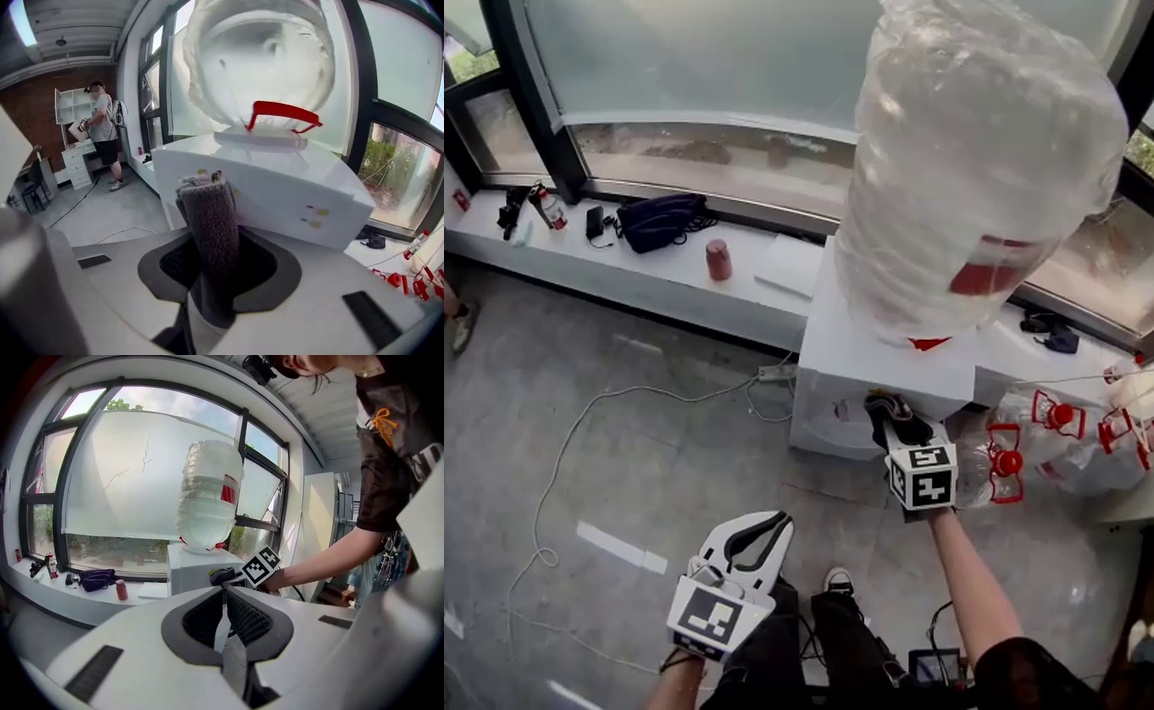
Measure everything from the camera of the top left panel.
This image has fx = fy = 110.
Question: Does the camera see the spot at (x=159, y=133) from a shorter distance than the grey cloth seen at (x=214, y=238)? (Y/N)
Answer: N

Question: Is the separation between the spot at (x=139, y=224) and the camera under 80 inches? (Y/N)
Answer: Y

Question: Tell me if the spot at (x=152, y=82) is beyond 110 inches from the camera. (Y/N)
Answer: N

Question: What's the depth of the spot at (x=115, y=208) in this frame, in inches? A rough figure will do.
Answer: 44 inches or so.

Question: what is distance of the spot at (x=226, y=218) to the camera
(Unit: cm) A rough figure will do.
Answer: I'd say 7 centimetres.

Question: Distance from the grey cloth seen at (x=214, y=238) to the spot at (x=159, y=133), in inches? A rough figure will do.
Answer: It's about 78 inches.

